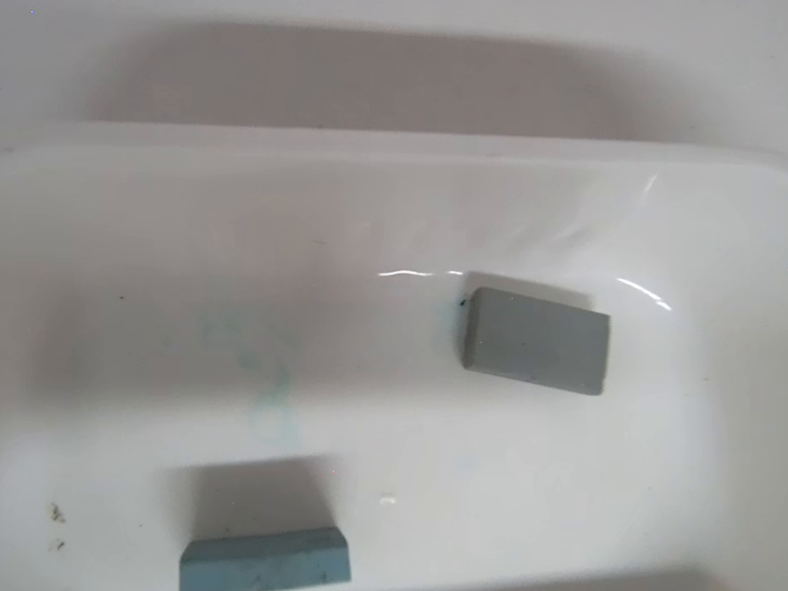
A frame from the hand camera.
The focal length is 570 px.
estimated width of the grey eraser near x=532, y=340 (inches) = 1
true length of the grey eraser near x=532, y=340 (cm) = 5
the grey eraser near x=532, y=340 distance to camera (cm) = 18
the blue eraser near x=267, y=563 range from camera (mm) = 146
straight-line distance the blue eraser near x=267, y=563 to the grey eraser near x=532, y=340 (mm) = 101
